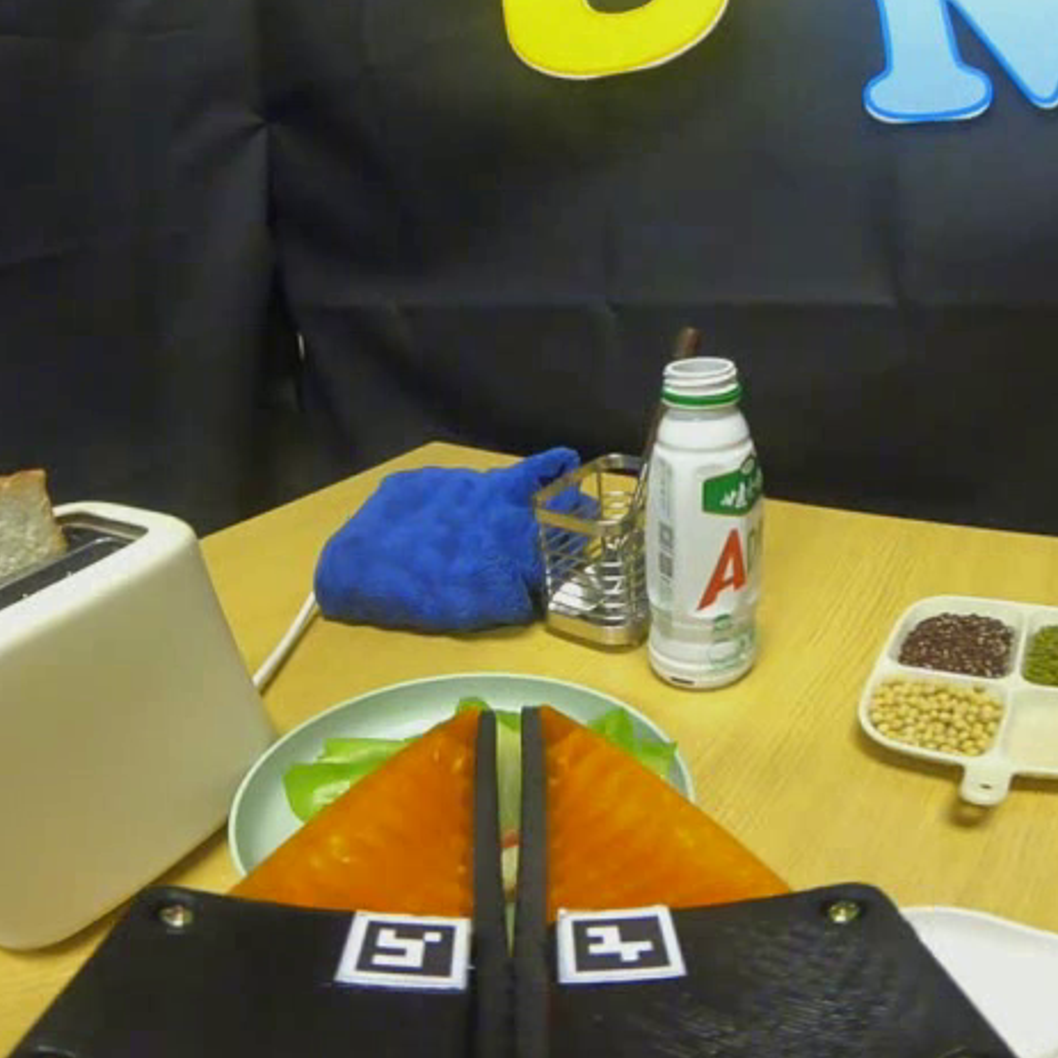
Query: Relative to the pale green plate near column 266, row 800, where is the white toaster near column 14, row 720 along the camera's left/right, up/down and forward/back axes? (in m)
Result: left by 0.06 m, up by 0.08 m, back by 0.09 m
Query: As the frame is displayed, does the pale green plate near column 266, row 800 sit down or up from the white bottle?
Result: down
Query: Taking the white toaster as the fixed target, in which direction, right or left, must the blue mitt travel within the frame?
Result: left
Query: Is the white bottle too wide for a 0.04 m grip? Write 1 for yes and 0 for no.
Result: 1
Query: As the image shows it, is the white bottle left or right of the white toaster?
Result: right
Query: To get the pale green plate near column 266, row 800 over to the blue mitt, would it have to move closer to the camera or farther from the camera?
Result: farther
Query: To land on the white toaster, should the blue mitt move up or down on screen?
Result: down
